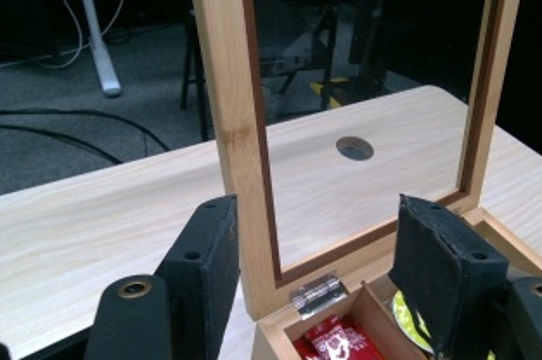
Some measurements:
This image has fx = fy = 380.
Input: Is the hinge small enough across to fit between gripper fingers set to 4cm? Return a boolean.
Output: true
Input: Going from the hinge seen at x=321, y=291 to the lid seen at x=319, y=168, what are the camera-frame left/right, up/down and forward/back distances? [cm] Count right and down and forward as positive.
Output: (-0.3, -8.0, -2.6)
